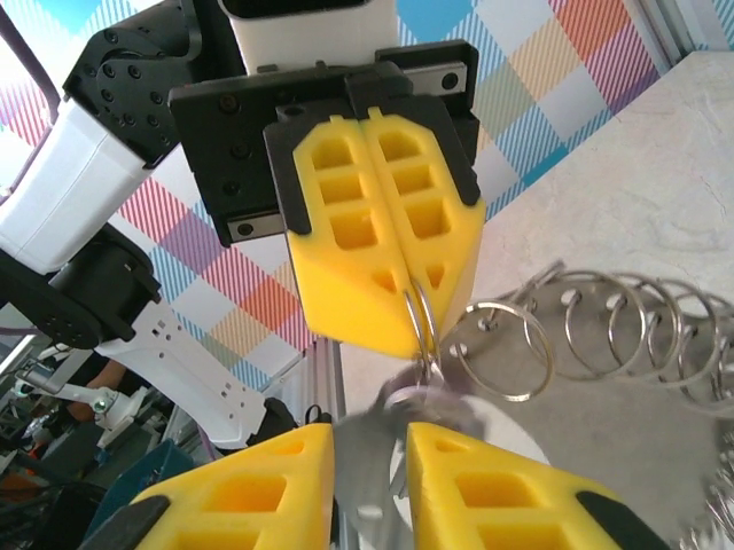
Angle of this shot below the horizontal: 24°
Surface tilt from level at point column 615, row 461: 0°
